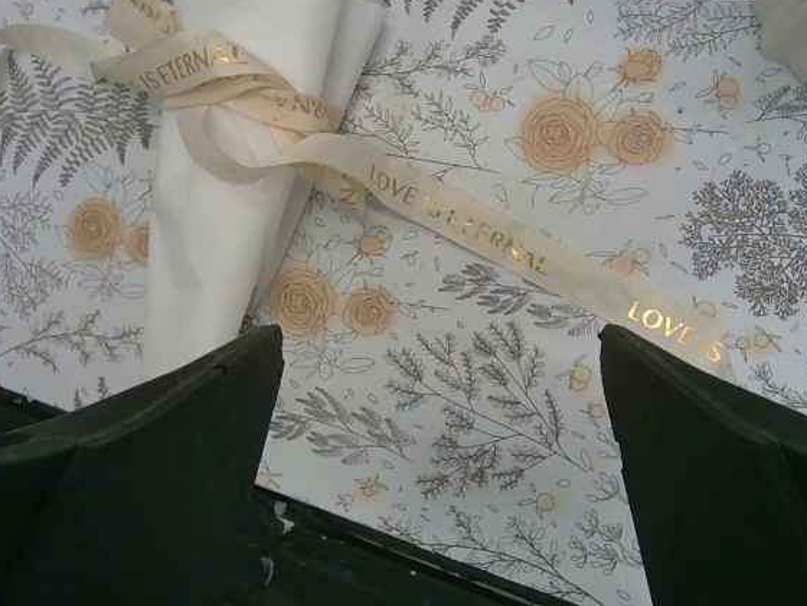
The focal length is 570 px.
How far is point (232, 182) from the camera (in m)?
0.272
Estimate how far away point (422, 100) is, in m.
0.320
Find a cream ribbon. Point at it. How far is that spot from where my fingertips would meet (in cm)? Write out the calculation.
Where the fingertips would meet: at (439, 339), depth: about 14.9 cm
Cream ribbon: at (195, 68), depth: about 26.6 cm
Ahead = object depth - fingertip depth = 26.6 - 14.9 = 11.7 cm
Right of the fingertips: about -11.6 cm
Down from the fingertips: about -11.2 cm
Straight-line distance = sqrt(ahead^2 + right^2 + down^2) = sqrt(11.7^2 + (-11.6)^2 + (-11.2)^2) = 19.9 cm
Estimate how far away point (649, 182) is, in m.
0.295
